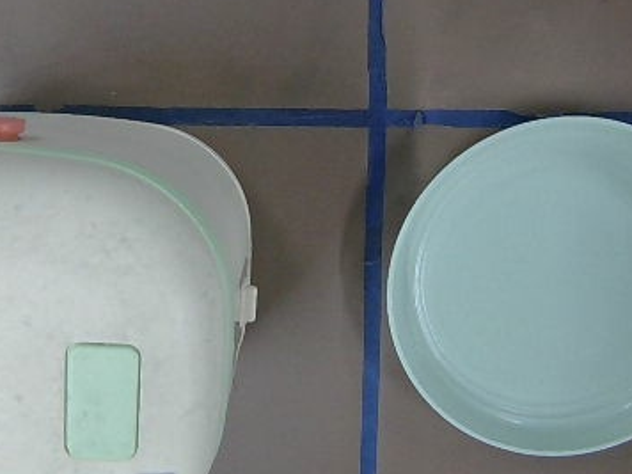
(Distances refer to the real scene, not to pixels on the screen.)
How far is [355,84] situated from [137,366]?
0.722 ft

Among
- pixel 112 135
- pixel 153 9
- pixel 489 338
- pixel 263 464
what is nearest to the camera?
pixel 112 135

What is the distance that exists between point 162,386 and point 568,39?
0.291 metres

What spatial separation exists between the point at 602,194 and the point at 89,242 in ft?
0.966

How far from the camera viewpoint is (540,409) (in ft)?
1.611

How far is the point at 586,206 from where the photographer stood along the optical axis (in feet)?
1.518

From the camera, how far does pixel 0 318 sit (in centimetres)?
29.8

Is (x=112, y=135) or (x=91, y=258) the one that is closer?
(x=91, y=258)

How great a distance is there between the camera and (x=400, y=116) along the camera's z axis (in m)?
0.461

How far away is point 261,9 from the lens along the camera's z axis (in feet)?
1.470

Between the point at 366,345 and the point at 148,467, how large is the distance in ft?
0.675

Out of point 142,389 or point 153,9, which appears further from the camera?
point 153,9

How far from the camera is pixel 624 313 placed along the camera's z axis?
0.478m

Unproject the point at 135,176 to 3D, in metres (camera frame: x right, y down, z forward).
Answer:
(-0.067, -0.023, 0.310)

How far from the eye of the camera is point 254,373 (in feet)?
1.654

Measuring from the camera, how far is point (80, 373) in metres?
0.302

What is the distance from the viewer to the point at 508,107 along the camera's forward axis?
45.8 centimetres

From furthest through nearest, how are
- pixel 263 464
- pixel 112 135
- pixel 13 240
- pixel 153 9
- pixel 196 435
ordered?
pixel 263 464
pixel 153 9
pixel 112 135
pixel 196 435
pixel 13 240

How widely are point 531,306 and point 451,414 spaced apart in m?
0.078

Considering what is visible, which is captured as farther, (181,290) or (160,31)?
(160,31)

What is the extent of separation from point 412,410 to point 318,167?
161mm

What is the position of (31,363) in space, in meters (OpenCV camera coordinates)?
(-0.100, 0.044, 0.301)

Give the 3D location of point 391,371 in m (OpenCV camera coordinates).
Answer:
(0.046, 0.081, 0.501)
